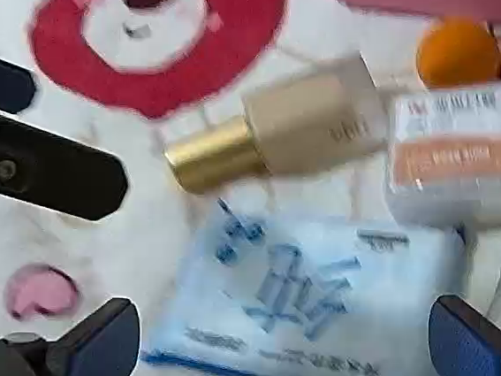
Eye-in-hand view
Which of the beige bottle at <290, 129> or the blue tissue pack has the larger y coordinate if y increases upward in the image? Answer in JSON.
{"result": "the beige bottle"}
Which of the blue tissue pack or the beige bottle at <290, 129> sits with a smaller gap to the image's lower border? Answer in JSON.
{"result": "the blue tissue pack"}
